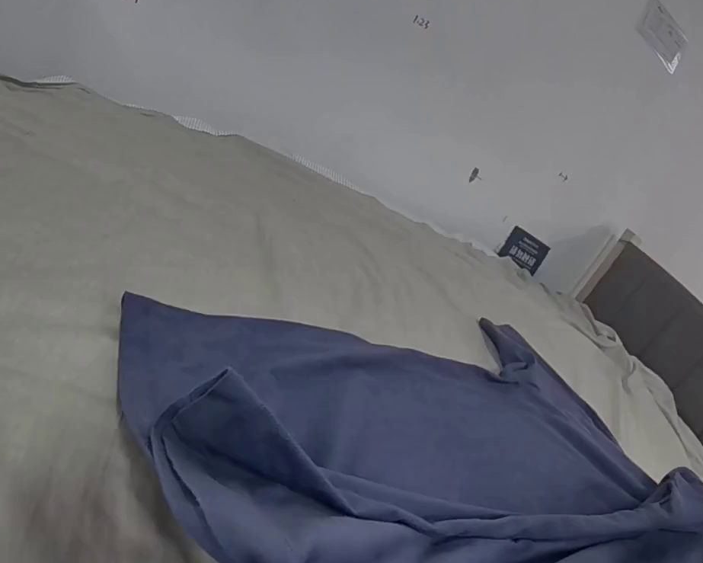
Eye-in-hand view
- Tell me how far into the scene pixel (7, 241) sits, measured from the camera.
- 11.1 inches.
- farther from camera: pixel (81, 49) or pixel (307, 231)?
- Pixel (81, 49).
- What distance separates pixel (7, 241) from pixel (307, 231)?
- 14.7 inches.
